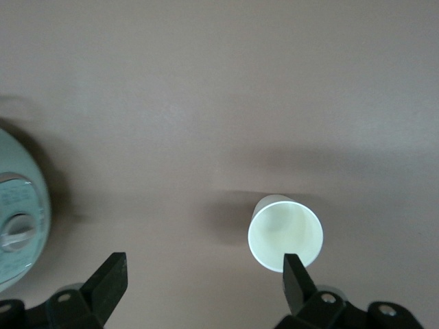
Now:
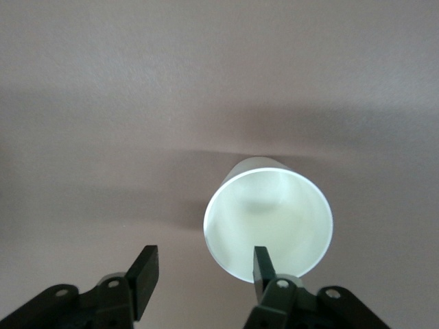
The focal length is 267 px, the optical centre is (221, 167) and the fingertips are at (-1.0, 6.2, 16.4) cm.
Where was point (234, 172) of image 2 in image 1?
[260, 206]
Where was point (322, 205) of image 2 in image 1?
[317, 227]
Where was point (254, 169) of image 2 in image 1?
[274, 202]
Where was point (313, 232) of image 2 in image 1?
[309, 245]
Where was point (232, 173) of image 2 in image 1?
[259, 206]
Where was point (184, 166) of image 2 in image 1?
[225, 203]
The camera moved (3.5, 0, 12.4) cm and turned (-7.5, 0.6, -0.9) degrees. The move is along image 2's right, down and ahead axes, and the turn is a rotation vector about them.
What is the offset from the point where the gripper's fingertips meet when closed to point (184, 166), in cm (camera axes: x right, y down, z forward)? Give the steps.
Same point in image 1: (225, 203)
Lens distortion: small
Without the rotation = (225, 203) rotated by (7.5, -0.6, 0.9) degrees = (222, 168)
Parallax in x = 222 - 184 = 38 px
Pixels from centre = 222 - 221 = 1 px
Depth = (focal length · move right - pixels from centre · move ahead) / parallax = (267 · 3.5 - 1 · 12.4) / 38 = (934.5 - 12.4) / 38 = 922.1 / 38 = 24.3 cm
Right of the camera = (x - centre x) · depth / focal length = (184 - 221) · 24.3 / 267 = -3.4 cm
Down from the camera = (y - centre y) · depth / focal length = (166 - 167) · 24.3 / 267 = -0.1 cm
From the fingertips = (right, down, depth) - fingertips = (-3.4, -0.1, 24.3) - (-1.0, 6.2, 16.4) = (-2.4, -6.3, 7.9) cm
Between the fingers? no
